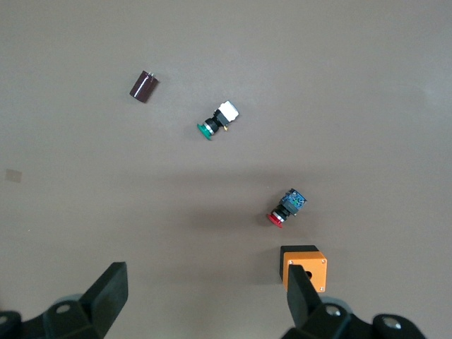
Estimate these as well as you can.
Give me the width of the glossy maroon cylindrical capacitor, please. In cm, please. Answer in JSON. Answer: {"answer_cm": 3.0}
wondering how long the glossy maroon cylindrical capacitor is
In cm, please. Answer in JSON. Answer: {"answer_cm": 5.1}
